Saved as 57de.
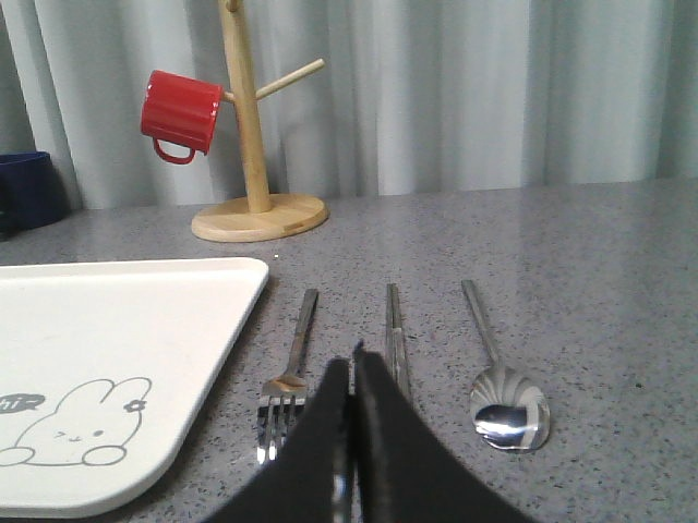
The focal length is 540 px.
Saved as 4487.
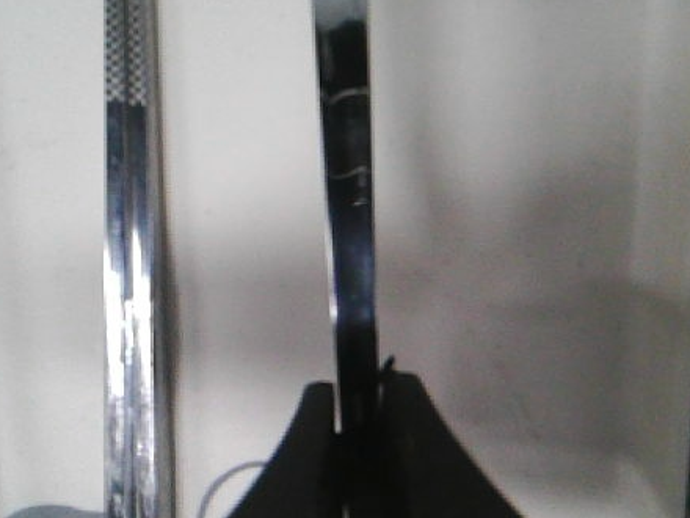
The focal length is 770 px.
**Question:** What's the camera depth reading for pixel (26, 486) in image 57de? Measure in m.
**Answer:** Approximately 0.241 m.

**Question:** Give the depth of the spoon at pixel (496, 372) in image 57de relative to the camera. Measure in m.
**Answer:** Roughly 0.287 m.

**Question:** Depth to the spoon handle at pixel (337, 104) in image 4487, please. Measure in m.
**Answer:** It's about 0.090 m away.

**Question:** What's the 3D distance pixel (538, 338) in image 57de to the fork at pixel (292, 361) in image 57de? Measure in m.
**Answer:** It comes to 0.151 m.

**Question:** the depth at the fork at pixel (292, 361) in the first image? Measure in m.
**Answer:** I'd say 0.321 m.

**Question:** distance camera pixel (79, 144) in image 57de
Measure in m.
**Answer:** That's 0.679 m.

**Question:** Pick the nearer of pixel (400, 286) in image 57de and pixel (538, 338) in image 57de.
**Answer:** The closer one is pixel (538, 338) in image 57de.

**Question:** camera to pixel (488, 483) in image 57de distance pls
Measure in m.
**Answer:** About 0.227 m.

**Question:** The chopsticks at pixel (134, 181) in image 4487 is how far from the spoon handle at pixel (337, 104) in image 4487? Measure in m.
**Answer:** 0.064 m

